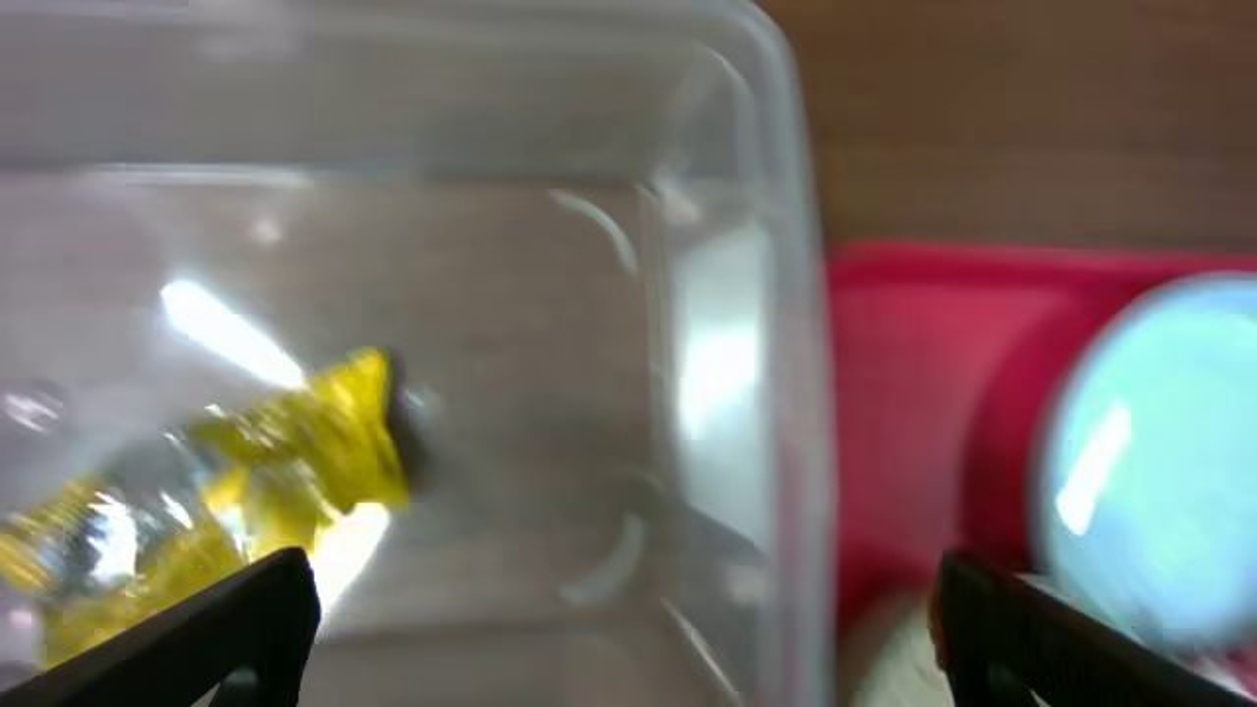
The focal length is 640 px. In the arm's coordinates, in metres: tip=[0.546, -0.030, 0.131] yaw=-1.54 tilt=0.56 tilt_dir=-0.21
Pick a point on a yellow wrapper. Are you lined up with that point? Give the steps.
Yellow wrapper: at (224, 491)
Spot straight below the gripper: (568, 483)
Gap right in the image ≈ -0.110 m
Gap up in the image ≈ -0.002 m
Image right, in the arm's axes = (cos(yaw), sin(yaw)) = (cos(-1.54), sin(-1.54)) = (0.031, -1.000)
Image up, in the arm's axes = (-sin(yaw), cos(yaw)) = (1.000, 0.031)
Move = gap right × image right + gap up × image up = -0.110 × (0.031, -1.000) + (-0.002) × (1.000, 0.031) = (-0.005, 0.110) m
Goal = tip + move = (0.546, -0.030) + (-0.005, 0.110) = (0.541, 0.080) m
Distance to move = √((-0.005)² + 0.110²) = 0.110 m
Lined up (within 0.02 m)? 0.110 ≥ 0.02, so no
